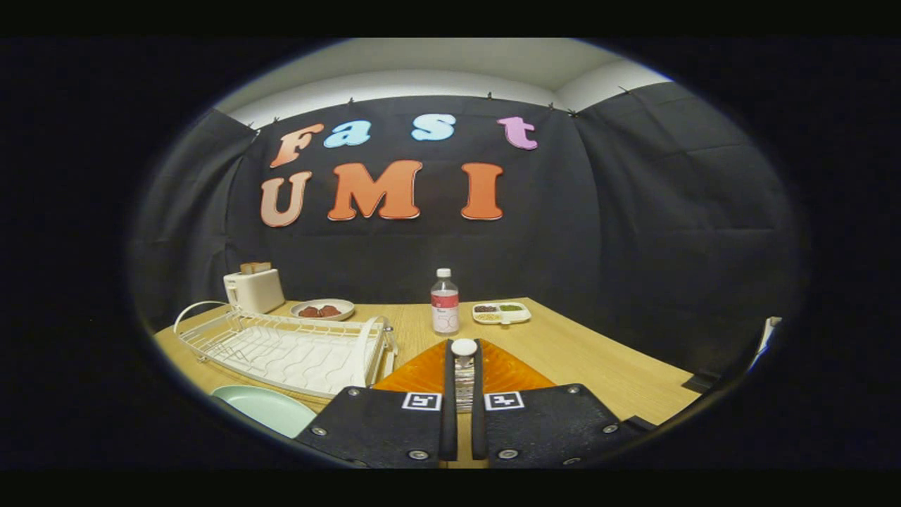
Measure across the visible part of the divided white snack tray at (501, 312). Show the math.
True span ≈ 16.4 cm
Edge pixels: (471, 313), (531, 313)
Apparent span = 531 - 471 = 60 px
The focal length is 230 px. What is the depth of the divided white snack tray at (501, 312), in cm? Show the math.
Distance from the camera = focal length * true span / apparent span = 230 * 16.4 / 60 = 62.9 cm
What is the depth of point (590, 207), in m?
0.842
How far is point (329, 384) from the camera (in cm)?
26.8
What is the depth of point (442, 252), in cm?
82.0
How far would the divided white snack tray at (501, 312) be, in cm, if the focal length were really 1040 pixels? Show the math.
Distance from the camera = focal length * true span / apparent span = 1040 * 16.4 / 60 = 284.3 cm
